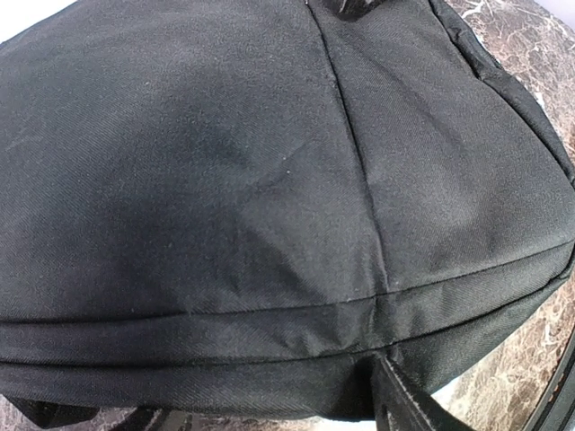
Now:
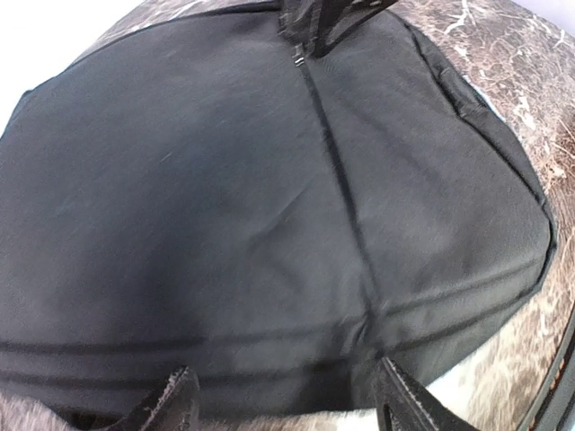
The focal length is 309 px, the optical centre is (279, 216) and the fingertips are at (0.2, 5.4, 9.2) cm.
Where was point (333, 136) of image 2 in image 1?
[342, 84]
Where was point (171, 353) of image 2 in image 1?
[144, 328]
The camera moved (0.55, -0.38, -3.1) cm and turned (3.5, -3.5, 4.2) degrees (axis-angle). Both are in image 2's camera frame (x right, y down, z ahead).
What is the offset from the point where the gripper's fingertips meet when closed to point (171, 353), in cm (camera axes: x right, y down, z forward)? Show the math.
In image 1: (144, 328)
Lens distortion: too large to triangulate
Depth: about 13.4 cm
Right of the camera: about -5.3 cm
Down from the camera: about 6.7 cm
Offset = (right, down, depth) - fingertips = (-5.3, 6.7, 13.4) - (0.2, 5.4, 9.2) = (-5.5, 1.3, 4.2) cm
Between the fingers? no
